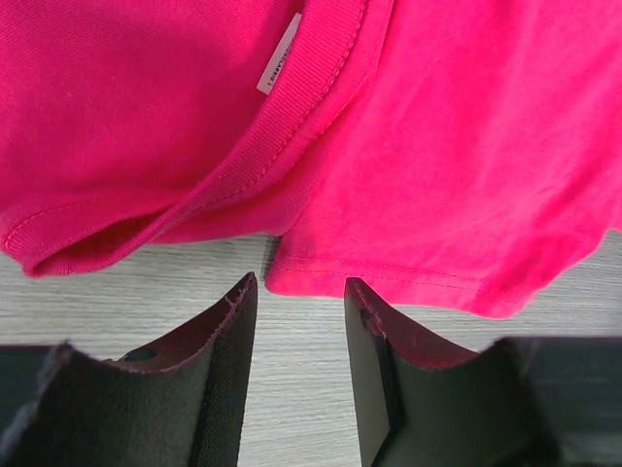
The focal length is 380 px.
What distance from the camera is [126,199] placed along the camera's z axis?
0.392 ft

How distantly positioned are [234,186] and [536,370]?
0.318 feet

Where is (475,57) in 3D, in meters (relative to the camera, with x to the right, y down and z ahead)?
(0.060, -0.065, 0.138)

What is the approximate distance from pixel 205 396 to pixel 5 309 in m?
0.119

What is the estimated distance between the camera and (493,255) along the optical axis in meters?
0.203

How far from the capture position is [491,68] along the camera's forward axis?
0.459 ft

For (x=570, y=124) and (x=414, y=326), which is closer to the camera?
(x=414, y=326)

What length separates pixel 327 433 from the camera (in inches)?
8.79

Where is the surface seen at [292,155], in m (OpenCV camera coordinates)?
(-0.006, -0.025, 0.119)

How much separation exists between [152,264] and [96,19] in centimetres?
8.4

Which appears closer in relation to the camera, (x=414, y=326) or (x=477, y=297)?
(x=414, y=326)

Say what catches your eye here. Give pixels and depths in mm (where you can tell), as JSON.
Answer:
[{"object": "pink-red t-shirt", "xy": [437, 146], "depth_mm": 154}, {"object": "white label", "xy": [279, 60]}]

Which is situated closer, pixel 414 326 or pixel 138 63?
pixel 414 326

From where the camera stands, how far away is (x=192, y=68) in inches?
4.73

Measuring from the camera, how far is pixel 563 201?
0.190 m

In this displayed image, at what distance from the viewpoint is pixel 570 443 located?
0.099 feet

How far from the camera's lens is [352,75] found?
0.112 meters

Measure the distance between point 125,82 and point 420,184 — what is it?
0.378 feet
